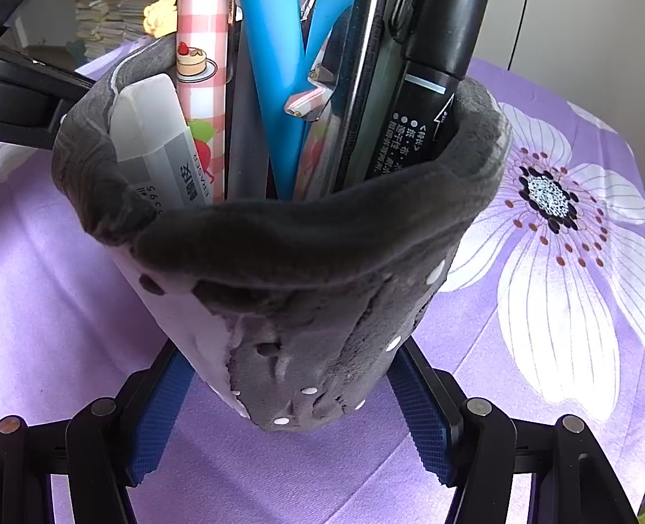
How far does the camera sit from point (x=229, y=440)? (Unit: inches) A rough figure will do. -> Roughly 4 in.
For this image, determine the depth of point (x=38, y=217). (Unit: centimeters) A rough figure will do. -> Roughly 16 cm.
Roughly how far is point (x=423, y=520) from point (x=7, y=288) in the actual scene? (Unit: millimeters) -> Roughly 214 mm.
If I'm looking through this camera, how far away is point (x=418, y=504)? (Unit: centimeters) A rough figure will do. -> Roughly 9 cm.
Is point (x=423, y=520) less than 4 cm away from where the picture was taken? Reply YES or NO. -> NO.
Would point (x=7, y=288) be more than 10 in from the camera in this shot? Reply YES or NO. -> NO.
